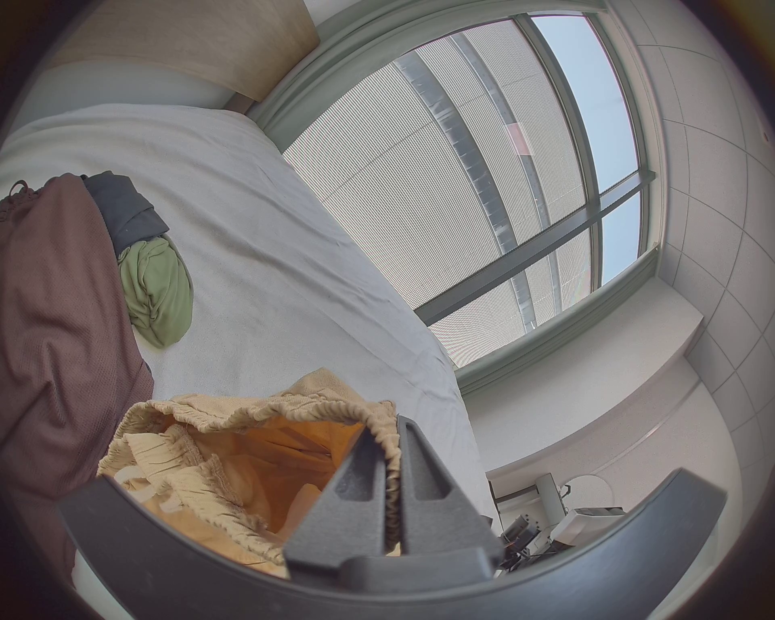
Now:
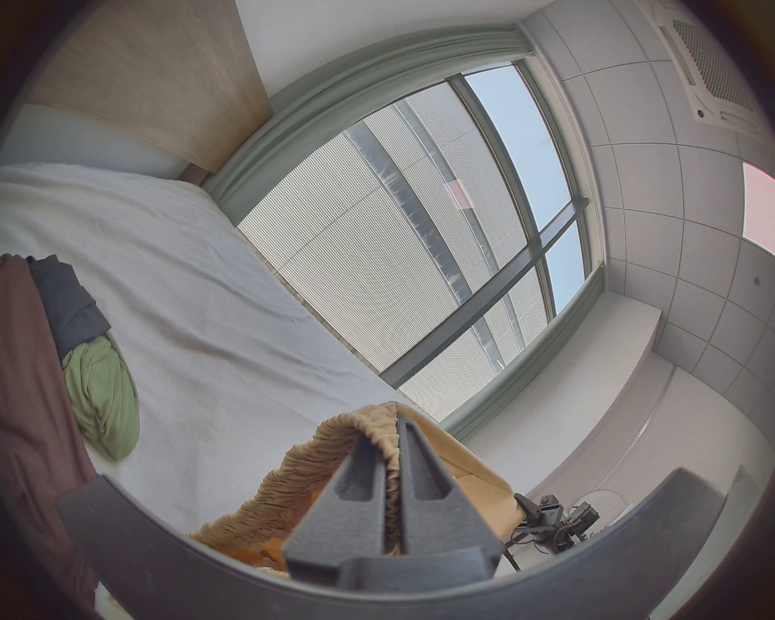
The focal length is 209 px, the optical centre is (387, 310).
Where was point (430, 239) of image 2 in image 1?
[481, 184]
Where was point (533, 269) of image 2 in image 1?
[586, 231]
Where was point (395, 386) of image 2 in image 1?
[426, 324]
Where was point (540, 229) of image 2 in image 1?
[601, 191]
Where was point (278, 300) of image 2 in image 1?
[324, 225]
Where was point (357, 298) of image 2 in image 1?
[399, 232]
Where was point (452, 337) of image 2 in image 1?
[490, 285]
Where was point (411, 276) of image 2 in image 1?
[457, 217]
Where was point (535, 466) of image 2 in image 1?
[543, 432]
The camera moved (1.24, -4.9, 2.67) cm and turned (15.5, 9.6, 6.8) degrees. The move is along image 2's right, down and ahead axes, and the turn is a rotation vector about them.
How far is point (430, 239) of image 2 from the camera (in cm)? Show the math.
Match in image 1: (481, 184)
Lens distortion: too large to triangulate
Estimated depth ≈ 128.0 cm
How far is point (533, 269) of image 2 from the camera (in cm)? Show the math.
Match in image 1: (586, 231)
Lens distortion: too large to triangulate
Estimated depth ≈ 159.8 cm
